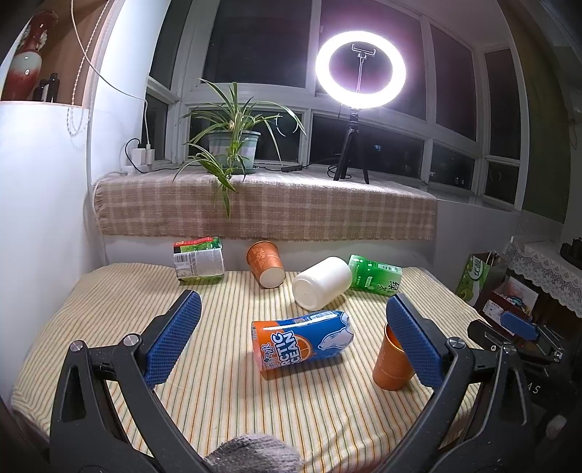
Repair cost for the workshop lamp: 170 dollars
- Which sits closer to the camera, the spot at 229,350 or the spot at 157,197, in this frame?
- The spot at 229,350.
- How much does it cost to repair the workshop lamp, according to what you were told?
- Repairing the workshop lamp costs 170 dollars.
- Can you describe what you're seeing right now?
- I see several cans and cup-like objects lying or standing on a striped cloth between my gripper fingers, with a row of large dark windows behind them.
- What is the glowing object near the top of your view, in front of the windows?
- A ring light
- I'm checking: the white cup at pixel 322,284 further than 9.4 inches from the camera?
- Yes.
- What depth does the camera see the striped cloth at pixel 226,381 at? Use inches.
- Approx. 8.7 inches.
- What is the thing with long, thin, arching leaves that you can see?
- It is a potted plant.
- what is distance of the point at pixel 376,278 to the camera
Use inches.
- Approx. 16.5 inches.
